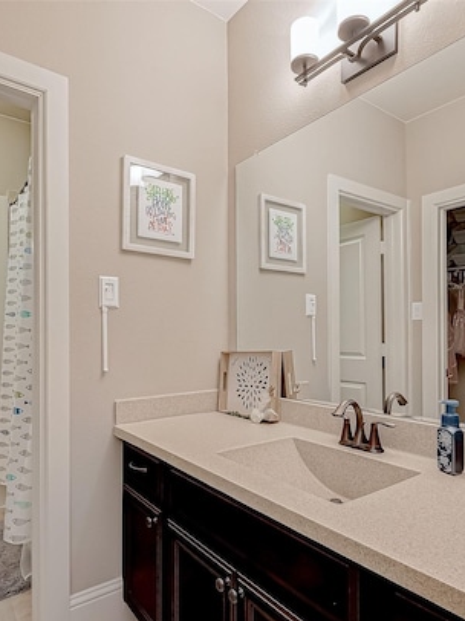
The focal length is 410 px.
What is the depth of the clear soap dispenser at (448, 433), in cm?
108.4
